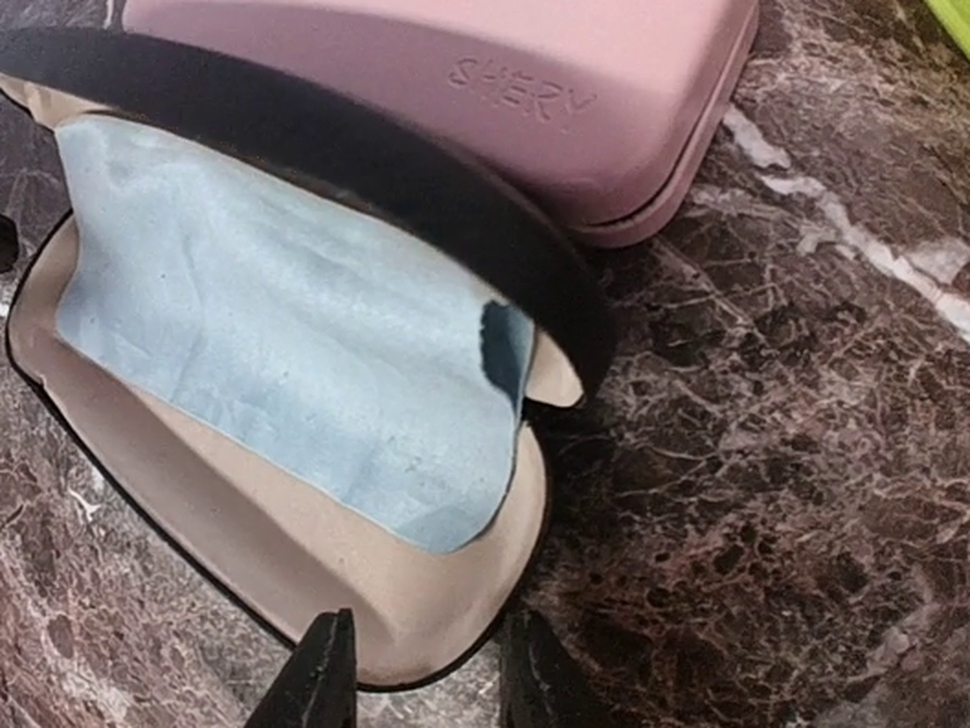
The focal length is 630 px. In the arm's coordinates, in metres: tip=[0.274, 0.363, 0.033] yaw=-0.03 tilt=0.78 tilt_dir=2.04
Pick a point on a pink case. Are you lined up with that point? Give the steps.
Pink case: pixel (559, 24)
Going straight down, the gripper lands at: (437, 633)
Error right in the picture ≈ 0.029 m
Error up in the picture ≈ 0.097 m
Picture right, in the arm's axes = (cos(yaw), sin(yaw)) = (cos(-0.03), sin(-0.03)) = (1.000, -0.030)
Picture up, in the arm's axes = (-sin(yaw), cos(yaw)) = (0.030, 1.000)
Move = error right × picture right + error up × picture up = 0.029 × (1.000, -0.030) + 0.097 × (0.030, 1.000) = (0.032, 0.096) m
Target = tip + move = (0.274, 0.363) + (0.032, 0.096) = (0.306, 0.459) m
Length of the move = √(0.032² + 0.096²) = 0.101 m
Lined up (within 0.02 m)? 0.101 ≥ 0.02, so no
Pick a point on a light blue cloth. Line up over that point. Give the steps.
Light blue cloth: pixel (289, 318)
Going straight down, the gripper lands at: (437, 633)
Error right in the picture ≈ -0.027 m
Error up in the picture ≈ 0.055 m
Picture right, in the arm's axes = (cos(yaw), sin(yaw)) = (cos(-0.03), sin(-0.03)) = (1.000, -0.030)
Picture up, in the arm's axes = (-sin(yaw), cos(yaw)) = (0.030, 1.000)
Move = error right × picture right + error up × picture up = -0.027 × (1.000, -0.030) + 0.055 × (0.030, 1.000) = (-0.025, 0.056) m
Target = tip + move = (0.274, 0.363) + (-0.025, 0.056) = (0.249, 0.419) m
Length of the move = √((-0.025)² + 0.056²) = 0.061 m
Lined up before the move (within 0.02 m)? 0.061 ≥ 0.02, so no
